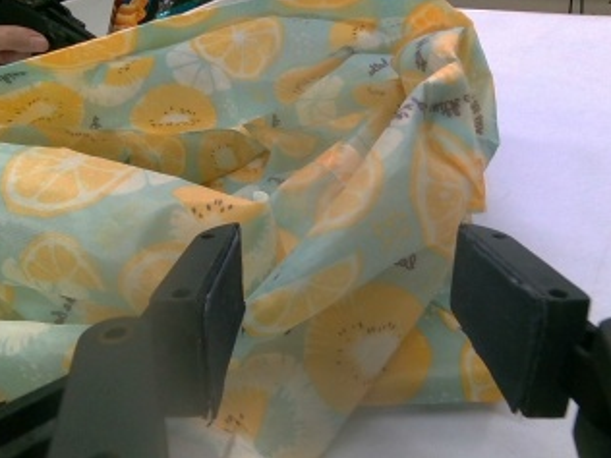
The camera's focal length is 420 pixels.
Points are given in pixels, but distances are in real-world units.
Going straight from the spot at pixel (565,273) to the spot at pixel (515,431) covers 8.1 centimeters.
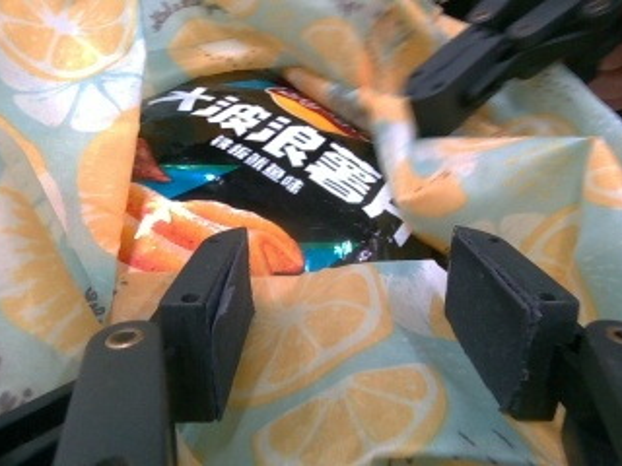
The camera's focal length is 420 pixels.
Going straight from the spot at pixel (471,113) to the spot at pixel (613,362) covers 12.0 centimeters.
